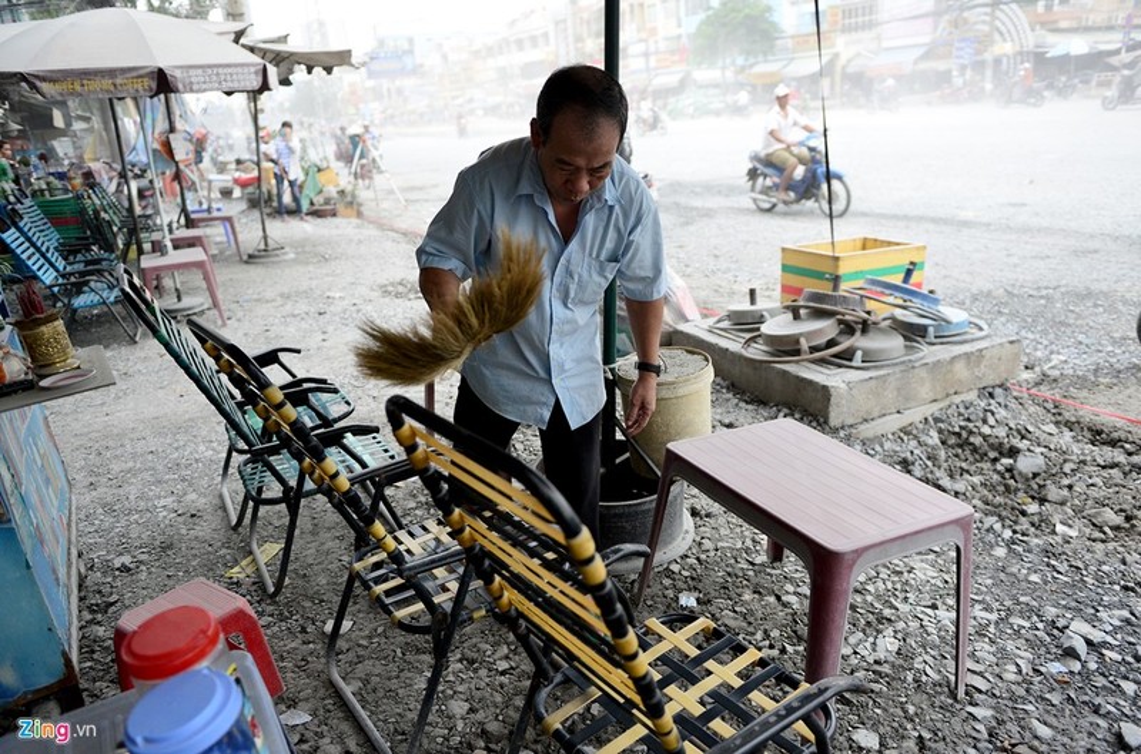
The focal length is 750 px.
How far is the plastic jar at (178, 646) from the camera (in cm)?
95.8
